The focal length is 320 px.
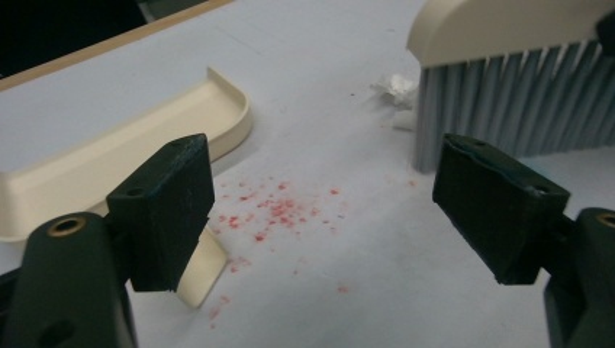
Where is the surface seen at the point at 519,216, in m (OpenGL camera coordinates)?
(0.046, -0.009, -0.067)

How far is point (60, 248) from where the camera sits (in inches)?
2.48

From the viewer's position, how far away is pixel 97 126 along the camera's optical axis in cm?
26.3

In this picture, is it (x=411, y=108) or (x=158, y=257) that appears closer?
(x=158, y=257)

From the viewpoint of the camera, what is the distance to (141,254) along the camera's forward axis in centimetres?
7.4

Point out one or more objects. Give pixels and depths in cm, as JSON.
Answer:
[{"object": "bristles", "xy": [508, 102], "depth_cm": 16.6}]

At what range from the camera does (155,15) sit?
1460 mm

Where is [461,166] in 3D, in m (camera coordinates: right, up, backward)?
(0.041, 0.002, -0.082)

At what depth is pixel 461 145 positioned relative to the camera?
83mm

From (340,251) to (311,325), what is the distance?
3.8 centimetres

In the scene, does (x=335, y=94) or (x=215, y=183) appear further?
(x=335, y=94)

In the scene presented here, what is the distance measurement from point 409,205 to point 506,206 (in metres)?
0.11

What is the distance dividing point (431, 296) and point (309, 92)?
177 mm

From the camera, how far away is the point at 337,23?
334 millimetres

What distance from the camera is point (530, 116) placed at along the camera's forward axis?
17.0cm

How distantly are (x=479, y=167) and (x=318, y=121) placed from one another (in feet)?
0.53

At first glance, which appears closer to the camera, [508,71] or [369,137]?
[508,71]

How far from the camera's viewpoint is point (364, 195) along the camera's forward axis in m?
0.18
